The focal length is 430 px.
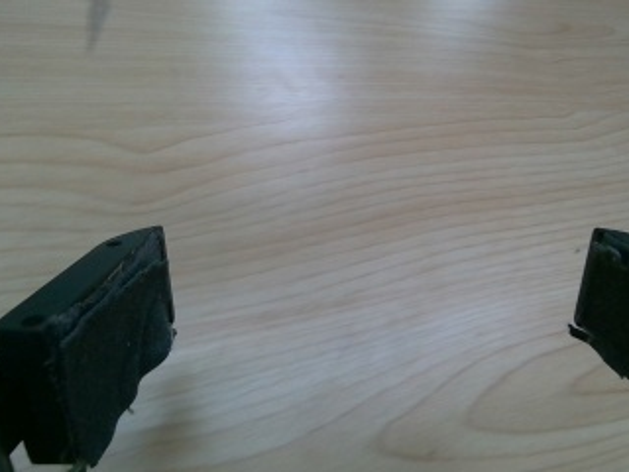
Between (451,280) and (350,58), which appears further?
(350,58)

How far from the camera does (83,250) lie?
13.4cm

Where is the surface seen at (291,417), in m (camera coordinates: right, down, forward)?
(-0.006, 0.049, 0.114)

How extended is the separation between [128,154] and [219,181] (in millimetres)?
35

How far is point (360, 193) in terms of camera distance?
0.547 feet

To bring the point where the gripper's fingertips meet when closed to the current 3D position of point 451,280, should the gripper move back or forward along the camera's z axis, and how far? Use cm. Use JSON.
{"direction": "forward", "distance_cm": 3.6}

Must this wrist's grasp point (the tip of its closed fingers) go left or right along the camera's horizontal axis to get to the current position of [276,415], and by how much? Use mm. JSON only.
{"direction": "left", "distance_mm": 24}

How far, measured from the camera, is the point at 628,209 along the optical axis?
0.618 feet

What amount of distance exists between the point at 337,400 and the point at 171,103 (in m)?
0.136

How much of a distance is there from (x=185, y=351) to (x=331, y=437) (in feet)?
0.152

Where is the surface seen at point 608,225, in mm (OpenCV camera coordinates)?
(128, -5, 180)

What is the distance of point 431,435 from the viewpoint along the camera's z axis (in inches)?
4.60

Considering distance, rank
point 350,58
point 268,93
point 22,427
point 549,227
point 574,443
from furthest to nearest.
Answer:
point 350,58 > point 268,93 > point 549,227 > point 574,443 > point 22,427

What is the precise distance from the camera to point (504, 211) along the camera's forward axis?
0.571 feet

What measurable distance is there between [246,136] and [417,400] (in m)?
0.118

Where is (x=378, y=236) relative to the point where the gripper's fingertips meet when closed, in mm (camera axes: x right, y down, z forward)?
(10, -7, 42)

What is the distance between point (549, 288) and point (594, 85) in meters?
0.170

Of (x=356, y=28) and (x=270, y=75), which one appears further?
(x=356, y=28)

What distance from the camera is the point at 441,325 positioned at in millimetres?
138

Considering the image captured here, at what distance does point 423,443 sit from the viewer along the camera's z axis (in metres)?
0.115

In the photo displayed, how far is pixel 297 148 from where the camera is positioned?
176mm

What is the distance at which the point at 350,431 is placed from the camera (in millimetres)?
114

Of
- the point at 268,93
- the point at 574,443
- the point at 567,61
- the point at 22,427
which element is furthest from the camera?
the point at 567,61

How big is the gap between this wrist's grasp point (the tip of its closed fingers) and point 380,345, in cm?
3.2

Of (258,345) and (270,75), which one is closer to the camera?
(258,345)

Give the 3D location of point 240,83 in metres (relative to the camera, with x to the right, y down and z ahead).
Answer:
(-0.033, -0.069, 0.196)

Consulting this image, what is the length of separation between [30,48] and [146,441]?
0.173m
